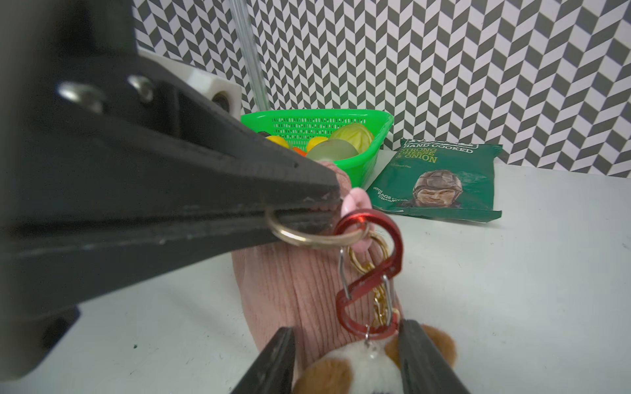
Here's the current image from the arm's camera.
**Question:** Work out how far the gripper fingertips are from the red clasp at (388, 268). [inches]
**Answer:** about 1.4 inches

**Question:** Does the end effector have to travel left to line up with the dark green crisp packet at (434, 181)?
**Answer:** no

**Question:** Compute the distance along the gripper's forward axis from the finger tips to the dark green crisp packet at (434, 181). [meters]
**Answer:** about 0.254 meters

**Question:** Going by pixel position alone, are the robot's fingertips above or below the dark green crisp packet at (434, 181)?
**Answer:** below

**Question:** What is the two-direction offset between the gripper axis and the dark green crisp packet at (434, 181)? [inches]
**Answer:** 6.1 inches right; 1.3 inches down

